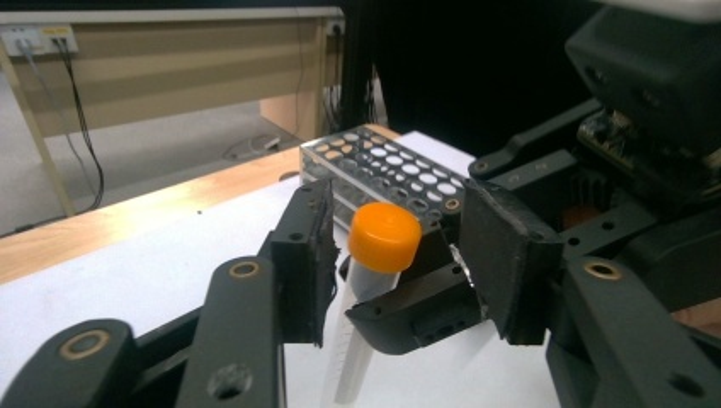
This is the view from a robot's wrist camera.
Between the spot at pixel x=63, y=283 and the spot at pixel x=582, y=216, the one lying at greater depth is the spot at pixel x=63, y=283.
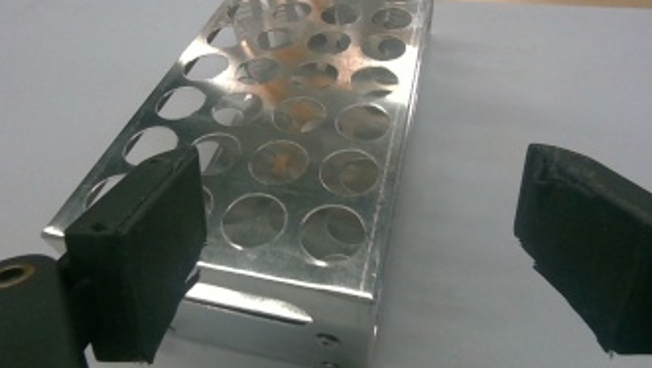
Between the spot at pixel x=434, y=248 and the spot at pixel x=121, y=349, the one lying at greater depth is the spot at pixel x=434, y=248.
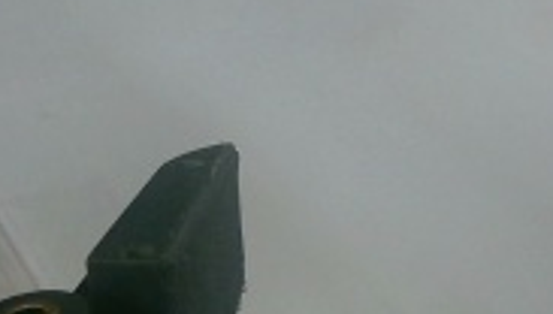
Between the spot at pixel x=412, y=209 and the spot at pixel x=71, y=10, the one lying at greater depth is the spot at pixel x=71, y=10.
